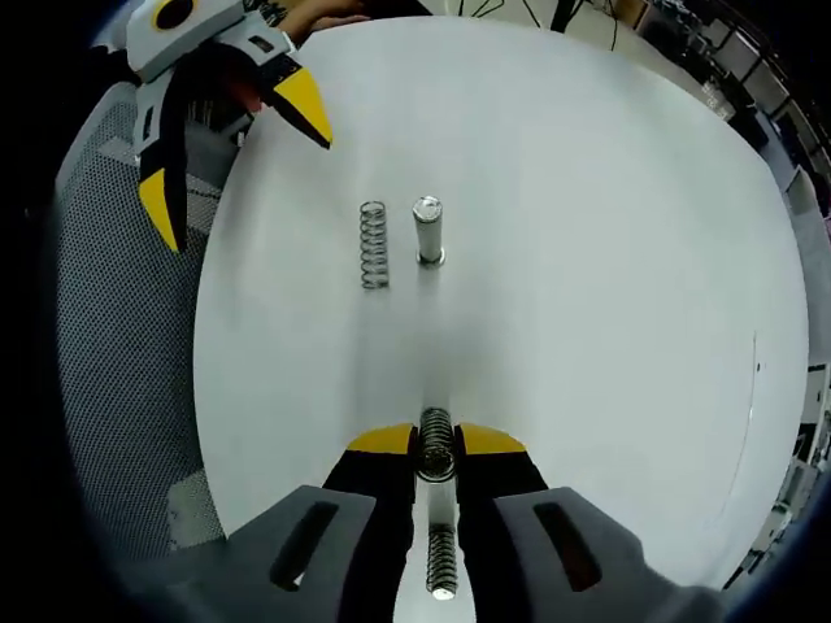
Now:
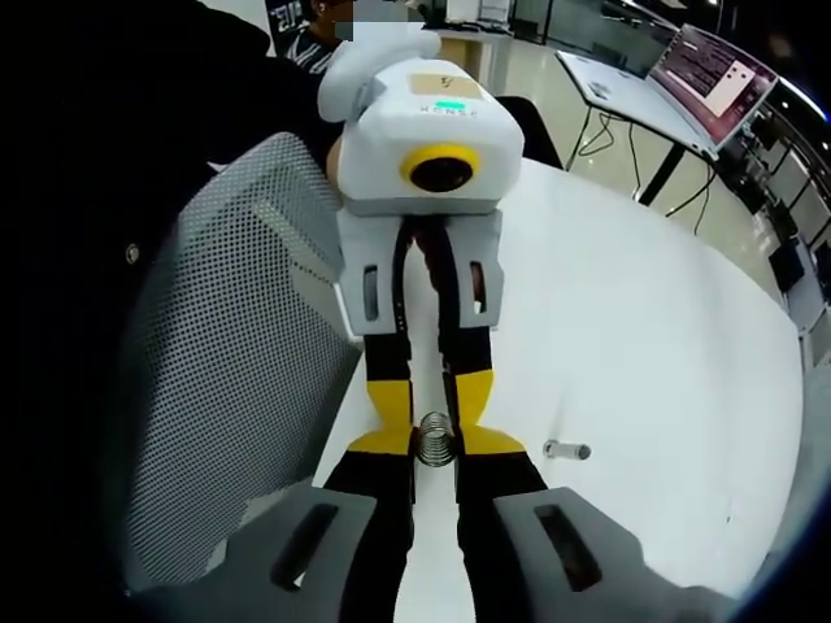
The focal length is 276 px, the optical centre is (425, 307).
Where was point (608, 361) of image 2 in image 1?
[493, 136]
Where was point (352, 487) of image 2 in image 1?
on the gripper
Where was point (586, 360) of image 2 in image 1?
[456, 139]
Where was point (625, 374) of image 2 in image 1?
[526, 147]
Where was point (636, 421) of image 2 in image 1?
[569, 201]
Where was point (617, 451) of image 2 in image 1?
[551, 242]
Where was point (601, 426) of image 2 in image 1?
[508, 209]
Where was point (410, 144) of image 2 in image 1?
moved
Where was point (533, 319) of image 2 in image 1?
[373, 121]
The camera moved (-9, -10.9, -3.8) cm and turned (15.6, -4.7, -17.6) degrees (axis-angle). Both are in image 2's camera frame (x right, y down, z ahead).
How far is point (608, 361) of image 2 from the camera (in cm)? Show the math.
Same point in image 1: (493, 136)
Lens distortion: too large to triangulate
Estimated depth ~ 22.9 cm
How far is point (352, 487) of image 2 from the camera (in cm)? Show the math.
Same point in image 1: it moves with the camera, so can't triangulate
Estimated depth ~ 6.4 cm
